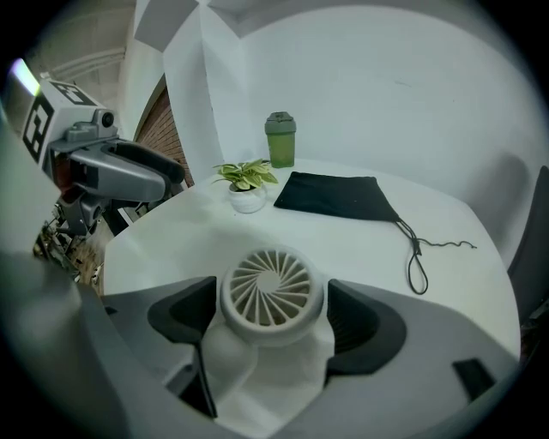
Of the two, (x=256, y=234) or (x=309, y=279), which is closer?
(x=309, y=279)

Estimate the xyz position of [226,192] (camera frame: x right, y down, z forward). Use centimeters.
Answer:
(-10.8, -5.5, 28.3)

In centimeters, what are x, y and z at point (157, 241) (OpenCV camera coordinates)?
(-20.2, 4.3, 17.7)

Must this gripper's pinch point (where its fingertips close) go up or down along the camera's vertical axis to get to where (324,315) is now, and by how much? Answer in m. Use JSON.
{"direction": "down", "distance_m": 0.042}

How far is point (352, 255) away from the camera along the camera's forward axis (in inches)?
5.21

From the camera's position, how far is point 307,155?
1.586 ft

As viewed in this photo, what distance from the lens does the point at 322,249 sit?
0.145 metres

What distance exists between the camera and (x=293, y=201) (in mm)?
219

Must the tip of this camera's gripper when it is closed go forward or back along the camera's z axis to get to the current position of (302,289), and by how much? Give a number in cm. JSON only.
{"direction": "back", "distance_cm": 2.1}

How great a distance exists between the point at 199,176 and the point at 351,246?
0.811 meters

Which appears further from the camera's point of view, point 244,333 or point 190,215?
point 190,215

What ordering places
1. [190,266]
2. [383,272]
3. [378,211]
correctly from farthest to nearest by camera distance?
[378,211] > [190,266] > [383,272]

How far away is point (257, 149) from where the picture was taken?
0.591m

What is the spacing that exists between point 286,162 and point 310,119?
0.215m

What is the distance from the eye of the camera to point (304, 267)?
92 mm

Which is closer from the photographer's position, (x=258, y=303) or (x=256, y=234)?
(x=258, y=303)

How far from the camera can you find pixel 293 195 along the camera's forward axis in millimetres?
233

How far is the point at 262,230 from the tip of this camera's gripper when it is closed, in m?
0.081

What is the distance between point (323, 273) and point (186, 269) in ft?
0.526

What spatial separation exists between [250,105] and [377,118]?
497mm

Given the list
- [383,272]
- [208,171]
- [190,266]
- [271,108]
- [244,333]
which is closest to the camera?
[244,333]

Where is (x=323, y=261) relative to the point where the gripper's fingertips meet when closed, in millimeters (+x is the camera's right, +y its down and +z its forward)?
(61, -4, 25)

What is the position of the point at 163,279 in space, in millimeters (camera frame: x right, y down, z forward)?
(-140, 80, 124)

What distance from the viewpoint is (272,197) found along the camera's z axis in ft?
0.797

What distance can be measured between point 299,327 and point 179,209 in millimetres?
301

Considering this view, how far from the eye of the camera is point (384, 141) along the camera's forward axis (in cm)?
30.6

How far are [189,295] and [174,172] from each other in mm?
137
